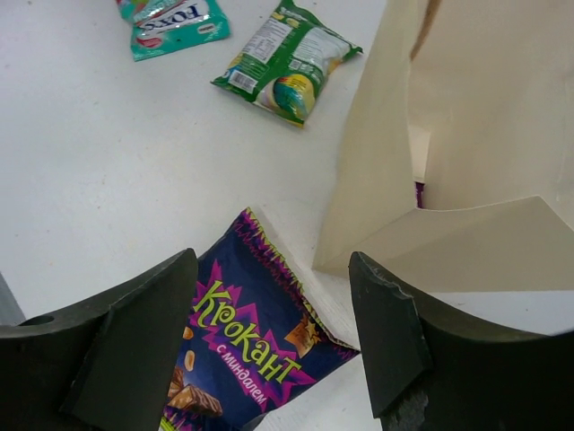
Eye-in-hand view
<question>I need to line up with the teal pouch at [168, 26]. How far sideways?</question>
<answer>15.2 centimetres to the left</answer>
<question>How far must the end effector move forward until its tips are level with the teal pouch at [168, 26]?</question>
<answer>40.2 centimetres</answer>
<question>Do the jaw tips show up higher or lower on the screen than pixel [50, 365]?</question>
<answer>higher</answer>
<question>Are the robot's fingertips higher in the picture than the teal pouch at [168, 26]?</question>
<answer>no</answer>
